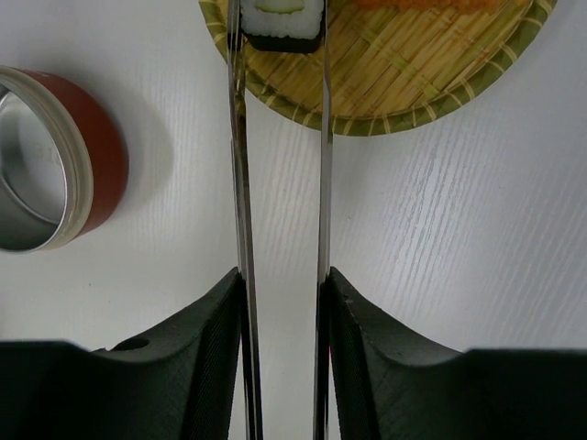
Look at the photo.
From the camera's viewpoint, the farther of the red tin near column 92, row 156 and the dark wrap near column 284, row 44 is the red tin.
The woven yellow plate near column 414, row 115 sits 18 centimetres from the camera.
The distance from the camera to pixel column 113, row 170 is 23 centimetres.
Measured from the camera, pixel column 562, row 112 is 19 centimetres away.
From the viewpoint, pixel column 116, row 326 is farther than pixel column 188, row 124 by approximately 7 centimetres.
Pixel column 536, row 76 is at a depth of 18 centimetres.
